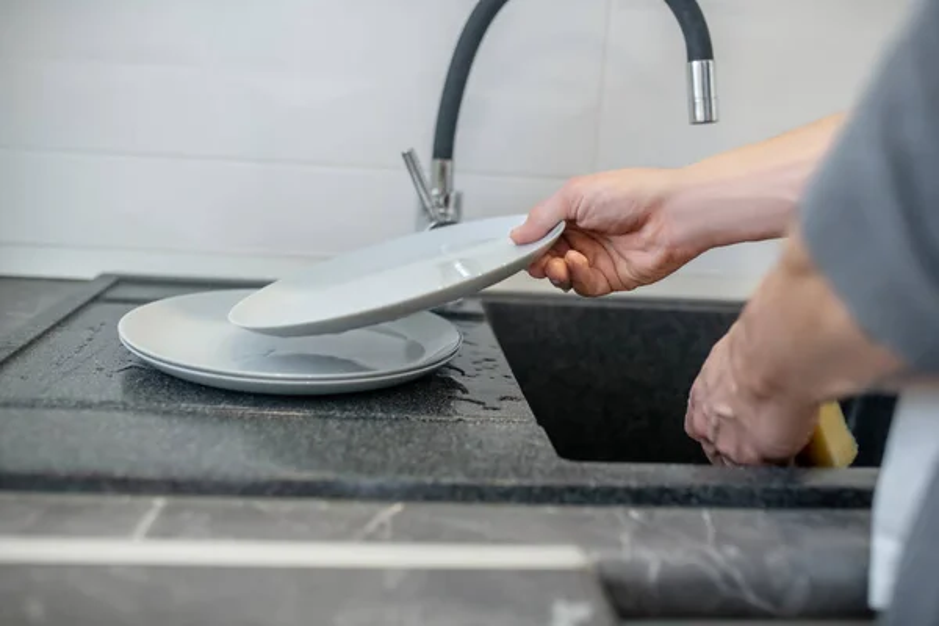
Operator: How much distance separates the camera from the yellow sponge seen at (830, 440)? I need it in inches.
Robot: Somewhere near 37.5 in.
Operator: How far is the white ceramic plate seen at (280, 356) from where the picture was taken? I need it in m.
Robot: It's roughly 1.020 m from the lens.
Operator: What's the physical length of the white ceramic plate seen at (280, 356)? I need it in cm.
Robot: It measures roughly 25.8 cm.
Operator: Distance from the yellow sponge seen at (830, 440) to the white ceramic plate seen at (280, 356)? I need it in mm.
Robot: ~404 mm
